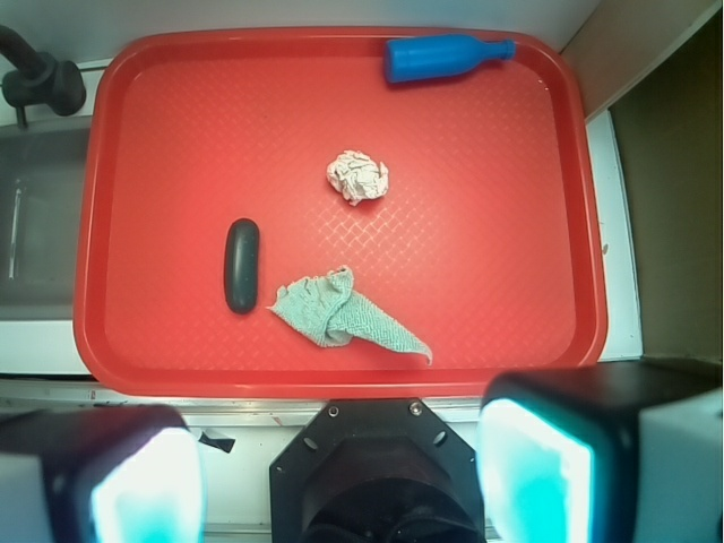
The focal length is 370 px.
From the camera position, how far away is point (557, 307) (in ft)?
0.97

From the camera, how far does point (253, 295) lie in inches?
11.13

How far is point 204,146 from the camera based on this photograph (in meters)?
0.30

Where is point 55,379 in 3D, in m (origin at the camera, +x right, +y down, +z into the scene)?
(-0.238, 0.085, 0.291)

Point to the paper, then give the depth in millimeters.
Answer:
[358,177], 286 millimeters

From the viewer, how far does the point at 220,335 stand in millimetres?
286

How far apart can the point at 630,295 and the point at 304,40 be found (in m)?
0.35

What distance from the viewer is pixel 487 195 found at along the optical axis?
30.2 centimetres

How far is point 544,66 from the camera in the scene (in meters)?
0.31

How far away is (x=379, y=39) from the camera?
30.0 cm

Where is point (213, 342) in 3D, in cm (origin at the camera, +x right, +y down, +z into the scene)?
(-10.1, 5.0, 28.6)

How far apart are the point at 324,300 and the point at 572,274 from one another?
0.669 feet

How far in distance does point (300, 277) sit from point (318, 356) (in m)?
0.06

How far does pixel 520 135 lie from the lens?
0.31 metres

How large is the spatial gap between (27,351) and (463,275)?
1.197 feet
